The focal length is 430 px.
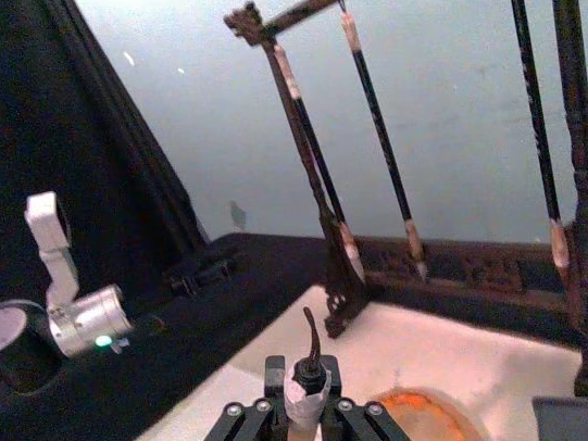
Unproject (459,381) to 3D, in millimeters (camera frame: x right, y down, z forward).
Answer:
(146, 143, 377)

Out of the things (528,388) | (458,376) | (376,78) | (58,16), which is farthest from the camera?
(58,16)

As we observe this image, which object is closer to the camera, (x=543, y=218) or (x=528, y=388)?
(x=528, y=388)

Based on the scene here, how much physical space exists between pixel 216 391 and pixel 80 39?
2.919ft

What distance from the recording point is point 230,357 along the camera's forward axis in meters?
0.55

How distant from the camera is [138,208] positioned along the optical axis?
106.7 centimetres

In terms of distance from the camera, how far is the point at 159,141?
1.06 m

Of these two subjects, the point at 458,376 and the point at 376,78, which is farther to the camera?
the point at 376,78

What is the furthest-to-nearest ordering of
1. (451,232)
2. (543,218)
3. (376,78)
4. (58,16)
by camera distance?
(58,16)
(451,232)
(376,78)
(543,218)

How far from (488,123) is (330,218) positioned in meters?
0.20

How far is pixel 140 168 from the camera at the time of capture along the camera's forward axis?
1057 millimetres

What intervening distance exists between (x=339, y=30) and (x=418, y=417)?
17.93 inches

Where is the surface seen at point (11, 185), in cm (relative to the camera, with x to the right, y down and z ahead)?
(-60.3, -7.5, 89.0)

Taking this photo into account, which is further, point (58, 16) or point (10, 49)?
point (58, 16)

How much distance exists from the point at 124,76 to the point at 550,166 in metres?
0.98

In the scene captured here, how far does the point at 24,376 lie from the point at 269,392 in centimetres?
40.7

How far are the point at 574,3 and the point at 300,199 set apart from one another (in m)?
0.57

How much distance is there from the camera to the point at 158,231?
109.9 cm

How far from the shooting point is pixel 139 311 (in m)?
0.47

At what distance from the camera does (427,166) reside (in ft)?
1.86

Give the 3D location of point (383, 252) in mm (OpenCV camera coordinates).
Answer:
(94, 34, 455)

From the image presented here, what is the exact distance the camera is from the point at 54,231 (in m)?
0.38

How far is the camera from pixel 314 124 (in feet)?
2.19
